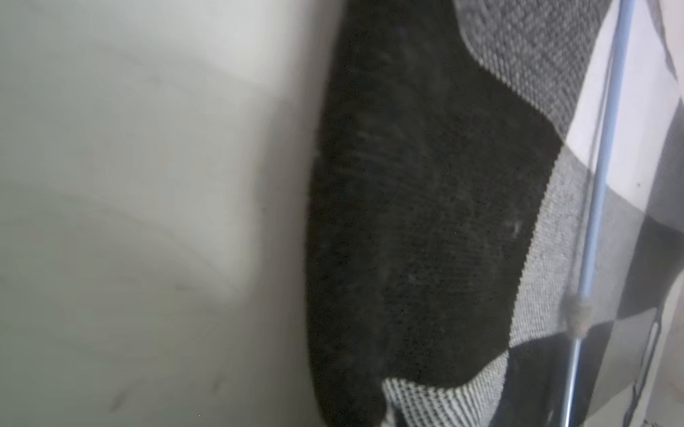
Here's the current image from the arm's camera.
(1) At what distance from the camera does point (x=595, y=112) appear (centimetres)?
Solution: 13 cm.
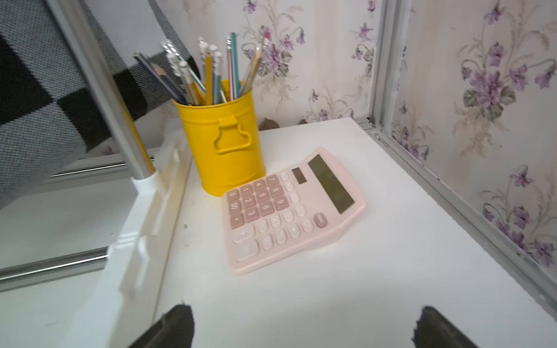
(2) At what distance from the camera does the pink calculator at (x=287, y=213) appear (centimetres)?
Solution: 26 cm.
